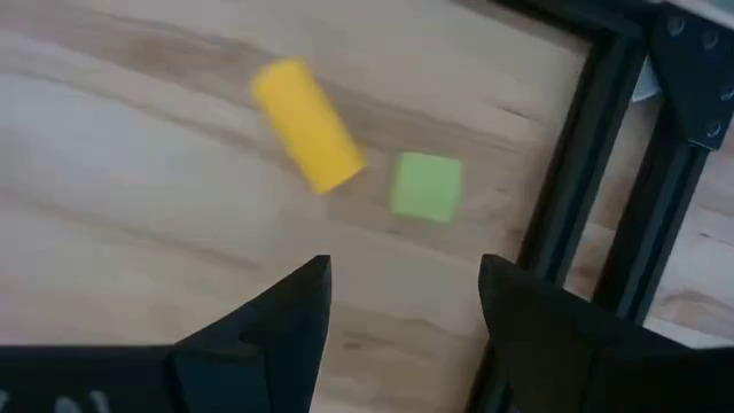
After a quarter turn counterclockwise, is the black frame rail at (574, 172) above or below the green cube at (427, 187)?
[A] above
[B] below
[A] above
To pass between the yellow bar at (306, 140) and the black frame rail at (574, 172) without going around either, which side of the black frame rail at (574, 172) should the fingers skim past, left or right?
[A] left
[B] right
[A] left
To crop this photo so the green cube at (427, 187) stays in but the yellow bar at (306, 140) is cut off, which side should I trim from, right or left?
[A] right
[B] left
[B] left
